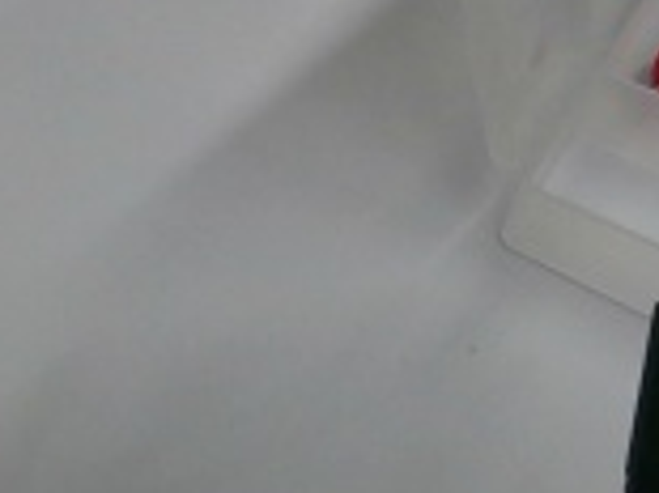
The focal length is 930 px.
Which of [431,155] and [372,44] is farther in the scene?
[372,44]

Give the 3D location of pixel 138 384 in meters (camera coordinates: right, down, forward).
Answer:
(-0.037, 0.027, 0.175)

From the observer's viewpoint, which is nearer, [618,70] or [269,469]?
[269,469]

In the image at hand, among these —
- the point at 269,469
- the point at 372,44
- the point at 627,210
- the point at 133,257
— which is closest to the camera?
the point at 269,469

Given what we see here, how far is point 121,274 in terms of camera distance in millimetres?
190

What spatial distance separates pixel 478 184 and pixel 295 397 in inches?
2.80

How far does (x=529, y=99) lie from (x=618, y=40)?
0.069 metres

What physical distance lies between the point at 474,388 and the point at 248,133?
0.263 feet

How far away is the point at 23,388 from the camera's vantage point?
0.559 feet

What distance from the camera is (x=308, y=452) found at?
0.171 m

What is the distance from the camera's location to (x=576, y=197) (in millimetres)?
219

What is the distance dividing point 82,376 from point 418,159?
0.094 metres

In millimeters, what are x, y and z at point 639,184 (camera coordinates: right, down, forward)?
(71, -14, 224)

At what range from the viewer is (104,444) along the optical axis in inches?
6.53

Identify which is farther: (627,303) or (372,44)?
(372,44)

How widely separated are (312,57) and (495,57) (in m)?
0.069

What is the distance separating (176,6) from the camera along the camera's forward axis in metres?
0.246

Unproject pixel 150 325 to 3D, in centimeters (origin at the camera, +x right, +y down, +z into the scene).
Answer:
(-3.6, 1.6, 18.3)

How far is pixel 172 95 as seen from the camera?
0.224 metres

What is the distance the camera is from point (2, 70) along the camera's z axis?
0.223 meters

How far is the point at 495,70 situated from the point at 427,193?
4.0 cm

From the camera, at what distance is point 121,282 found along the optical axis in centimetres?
18.8

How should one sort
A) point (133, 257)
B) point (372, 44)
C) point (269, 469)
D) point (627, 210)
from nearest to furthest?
point (269, 469), point (133, 257), point (627, 210), point (372, 44)
